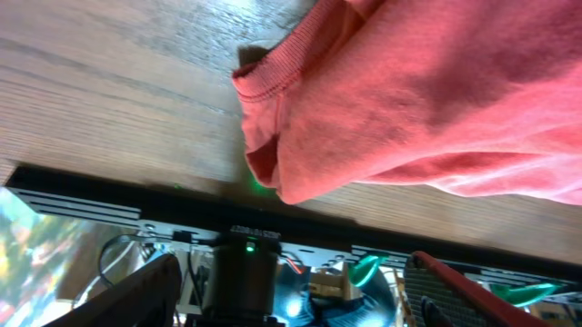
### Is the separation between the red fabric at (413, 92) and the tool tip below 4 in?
yes

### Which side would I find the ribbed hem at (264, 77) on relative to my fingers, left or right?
Going by the photo, left.

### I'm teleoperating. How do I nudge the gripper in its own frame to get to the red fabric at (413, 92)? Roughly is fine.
It's 4 cm to the right, 5 cm up and 3 cm forward in the gripper's frame.

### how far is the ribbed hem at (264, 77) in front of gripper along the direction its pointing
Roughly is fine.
Around 7 cm to go.

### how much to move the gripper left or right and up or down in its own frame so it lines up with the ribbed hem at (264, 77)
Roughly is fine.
The sideways and vertical offset from the gripper's axis to the ribbed hem at (264, 77) is 1 cm to the left and 5 cm up.

